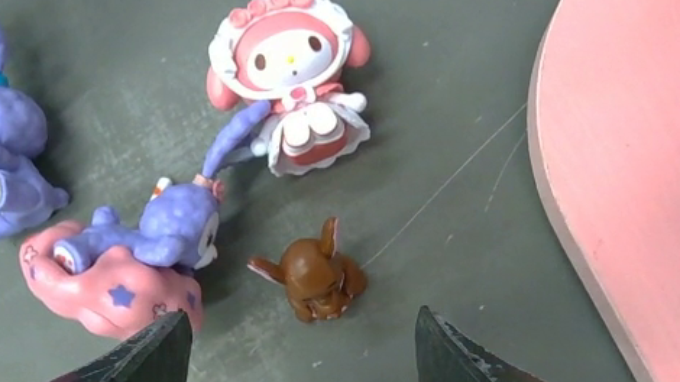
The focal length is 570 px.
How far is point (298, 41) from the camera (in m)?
0.191
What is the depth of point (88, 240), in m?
0.183
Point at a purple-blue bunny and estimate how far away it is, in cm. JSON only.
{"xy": [3, 136], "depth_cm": 21.0}
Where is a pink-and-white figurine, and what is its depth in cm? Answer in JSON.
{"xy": [282, 49], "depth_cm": 19.1}
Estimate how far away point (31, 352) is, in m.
0.231
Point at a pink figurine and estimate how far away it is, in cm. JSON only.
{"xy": [119, 294], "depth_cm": 17.2}
